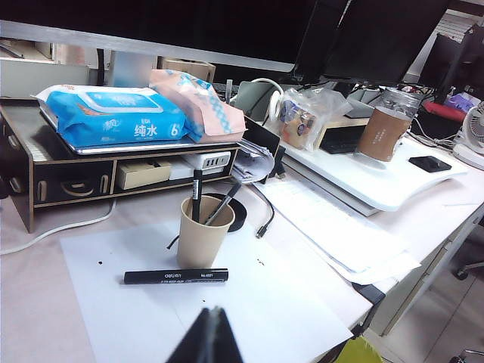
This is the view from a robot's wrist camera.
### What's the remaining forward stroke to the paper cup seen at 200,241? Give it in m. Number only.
0.290

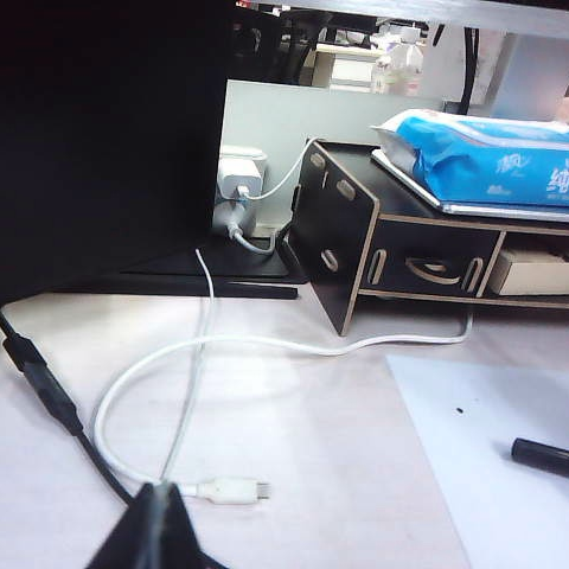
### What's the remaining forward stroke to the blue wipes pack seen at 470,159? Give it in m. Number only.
0.330

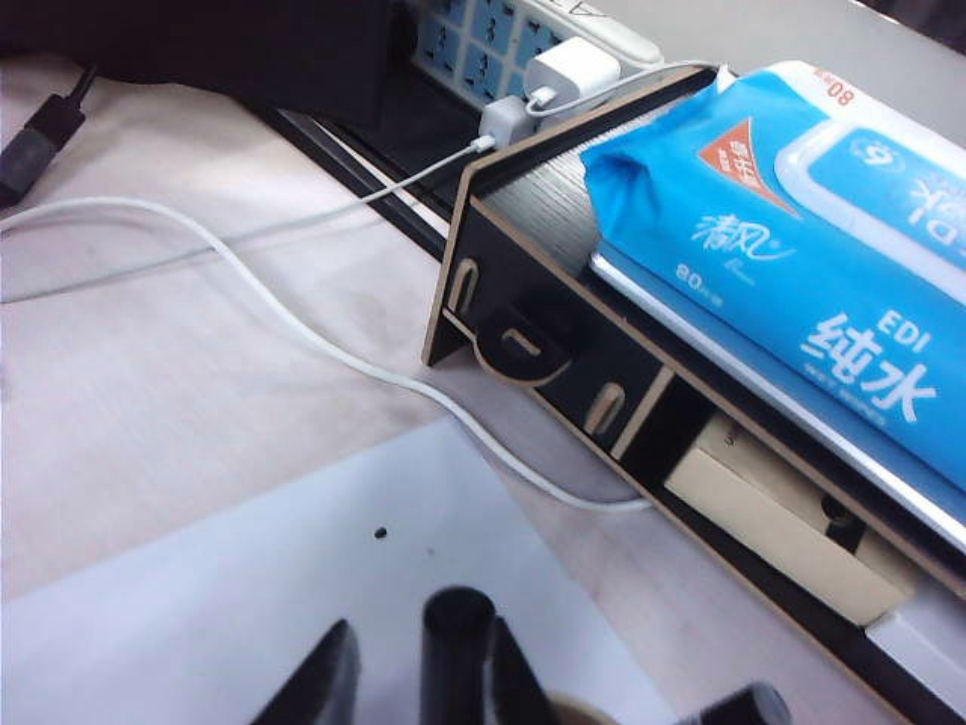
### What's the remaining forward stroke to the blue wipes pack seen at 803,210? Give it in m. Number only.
0.147

